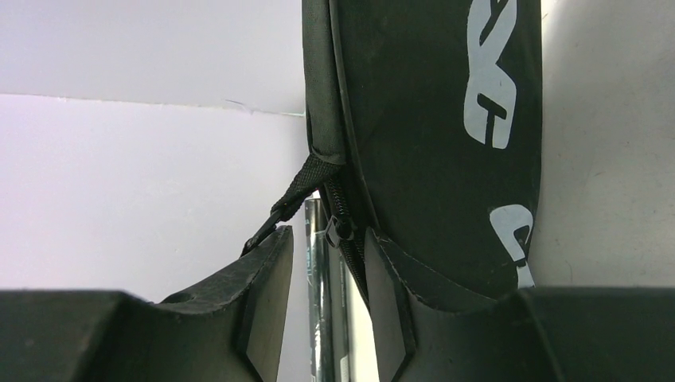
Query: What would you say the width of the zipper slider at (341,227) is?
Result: 1.2 centimetres
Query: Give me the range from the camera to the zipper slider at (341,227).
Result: 14.3 centimetres
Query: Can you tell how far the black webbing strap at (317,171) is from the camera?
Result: 13.5 centimetres
